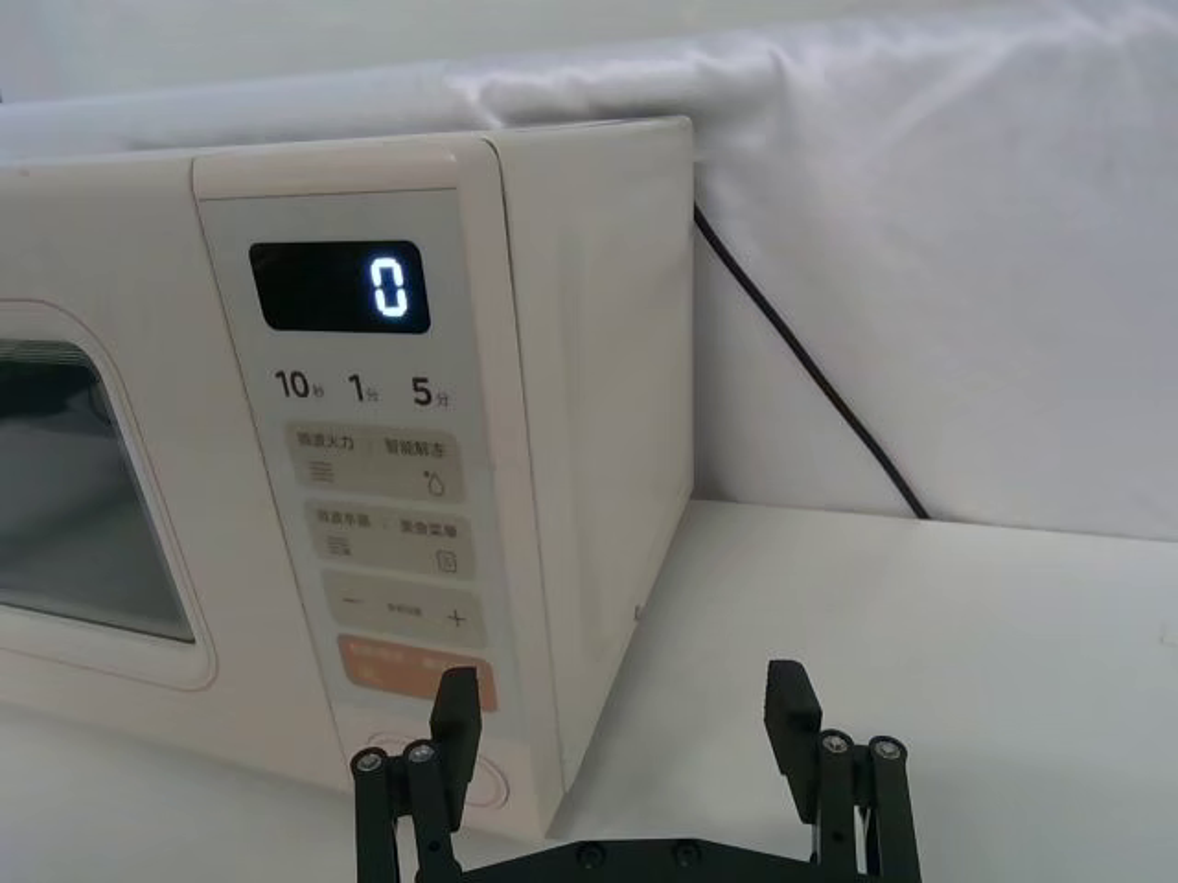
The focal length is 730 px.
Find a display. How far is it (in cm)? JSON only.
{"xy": [317, 286], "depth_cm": 19.2}
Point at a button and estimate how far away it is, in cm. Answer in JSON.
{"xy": [438, 615], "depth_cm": 23.0}
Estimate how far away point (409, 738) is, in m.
0.261
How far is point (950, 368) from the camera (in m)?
0.437
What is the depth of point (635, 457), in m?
0.349
